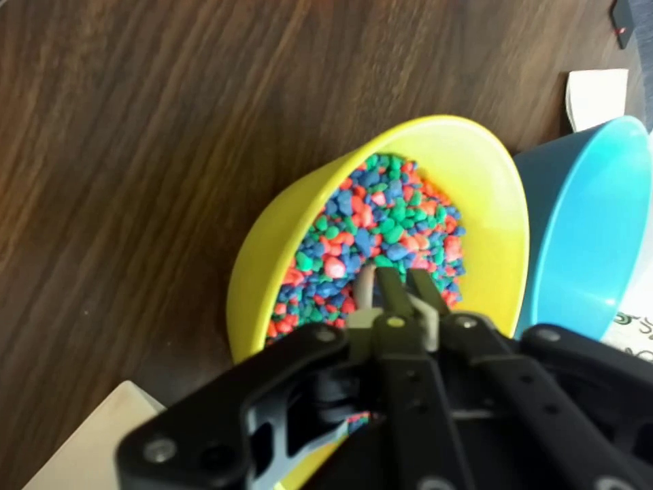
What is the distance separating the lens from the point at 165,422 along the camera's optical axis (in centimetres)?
8.9

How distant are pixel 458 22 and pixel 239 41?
0.147 m

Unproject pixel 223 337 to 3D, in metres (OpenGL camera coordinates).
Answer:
(-0.047, -0.042, -0.227)

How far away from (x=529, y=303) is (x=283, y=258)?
18.7 centimetres

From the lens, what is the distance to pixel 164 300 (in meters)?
0.202

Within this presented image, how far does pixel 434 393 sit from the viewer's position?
9.3 centimetres

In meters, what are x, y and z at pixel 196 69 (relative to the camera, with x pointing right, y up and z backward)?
(-0.049, 0.067, -0.188)

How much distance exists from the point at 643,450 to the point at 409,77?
21.2 cm

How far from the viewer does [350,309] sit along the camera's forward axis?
8.59 inches

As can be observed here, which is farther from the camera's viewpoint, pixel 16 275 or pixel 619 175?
pixel 619 175

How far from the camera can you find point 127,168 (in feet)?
0.588

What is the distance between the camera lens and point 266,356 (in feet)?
0.364

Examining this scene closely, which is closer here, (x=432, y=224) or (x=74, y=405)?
(x=74, y=405)

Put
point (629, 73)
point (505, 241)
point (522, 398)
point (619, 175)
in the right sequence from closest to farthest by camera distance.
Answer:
point (522, 398) → point (505, 241) → point (619, 175) → point (629, 73)

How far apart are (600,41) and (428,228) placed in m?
0.291

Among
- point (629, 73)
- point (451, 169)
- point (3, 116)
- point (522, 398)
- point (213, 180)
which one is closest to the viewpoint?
point (522, 398)

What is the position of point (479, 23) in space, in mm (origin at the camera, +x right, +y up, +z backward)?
(90, 131, -299)

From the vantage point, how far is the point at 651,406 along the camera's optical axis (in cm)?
10.2

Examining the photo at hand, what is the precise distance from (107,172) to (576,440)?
0.161 m

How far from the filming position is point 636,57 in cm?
46.9

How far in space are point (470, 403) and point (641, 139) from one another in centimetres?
31.1

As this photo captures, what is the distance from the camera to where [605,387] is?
10.8cm

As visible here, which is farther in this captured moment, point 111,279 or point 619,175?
point 619,175
